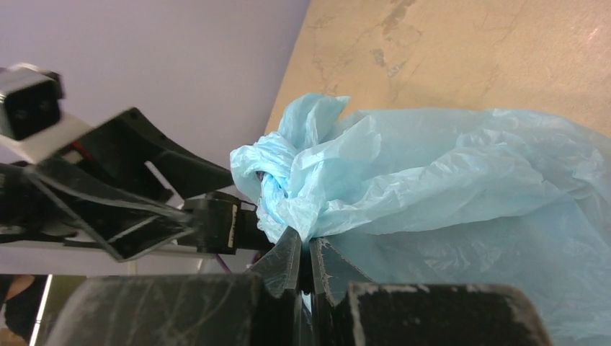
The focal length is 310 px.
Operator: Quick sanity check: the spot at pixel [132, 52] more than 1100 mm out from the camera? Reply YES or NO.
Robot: NO.
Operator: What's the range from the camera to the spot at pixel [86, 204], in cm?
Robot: 23.9 cm.
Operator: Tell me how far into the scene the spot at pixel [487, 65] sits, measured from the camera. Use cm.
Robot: 25.5 cm.
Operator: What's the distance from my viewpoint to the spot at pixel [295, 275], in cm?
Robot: 8.2 cm.
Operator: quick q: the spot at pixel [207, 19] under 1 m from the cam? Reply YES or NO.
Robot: YES.
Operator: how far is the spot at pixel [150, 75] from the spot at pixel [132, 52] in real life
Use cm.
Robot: 4.9 cm.
